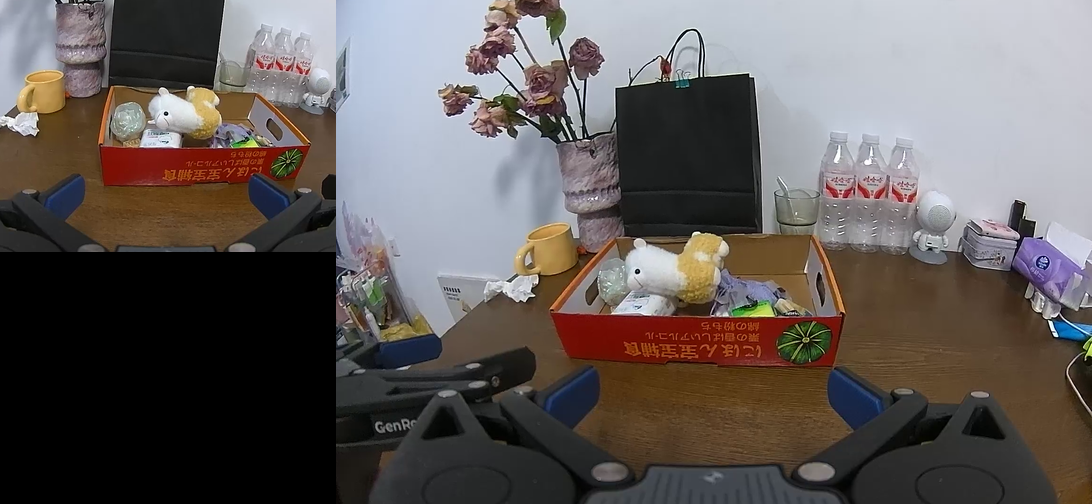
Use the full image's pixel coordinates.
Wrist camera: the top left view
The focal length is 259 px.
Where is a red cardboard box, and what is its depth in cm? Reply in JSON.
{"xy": [203, 174], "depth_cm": 36.5}
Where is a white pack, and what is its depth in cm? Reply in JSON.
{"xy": [162, 138], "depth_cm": 40.1}
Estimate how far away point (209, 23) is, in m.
0.55
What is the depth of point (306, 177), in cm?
40.7
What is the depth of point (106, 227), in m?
0.29
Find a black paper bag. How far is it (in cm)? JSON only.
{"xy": [167, 29], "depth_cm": 56.7}
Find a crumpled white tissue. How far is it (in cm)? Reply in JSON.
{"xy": [15, 123], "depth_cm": 45.9}
